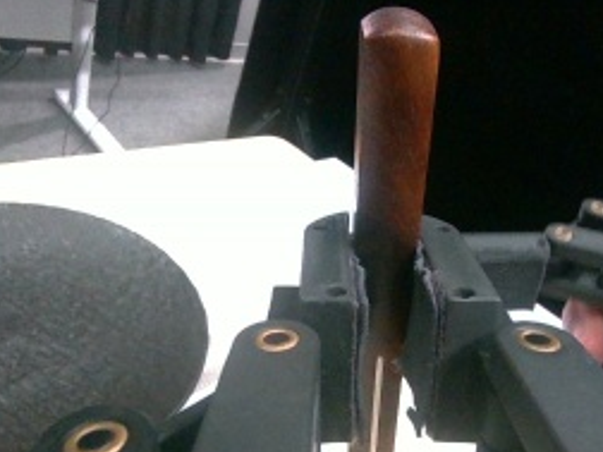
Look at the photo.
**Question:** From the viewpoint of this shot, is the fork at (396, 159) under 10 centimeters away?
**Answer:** yes

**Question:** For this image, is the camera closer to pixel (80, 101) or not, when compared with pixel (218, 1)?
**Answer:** yes

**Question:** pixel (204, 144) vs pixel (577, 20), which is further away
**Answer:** pixel (577, 20)

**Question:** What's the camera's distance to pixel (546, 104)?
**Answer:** 92.5 centimeters

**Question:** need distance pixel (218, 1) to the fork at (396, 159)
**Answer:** 264.7 centimeters

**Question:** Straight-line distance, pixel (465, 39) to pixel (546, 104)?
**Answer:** 20.9 centimeters

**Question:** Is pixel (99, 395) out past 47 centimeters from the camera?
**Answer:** no

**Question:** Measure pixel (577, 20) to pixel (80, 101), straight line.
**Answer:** 150.7 centimeters

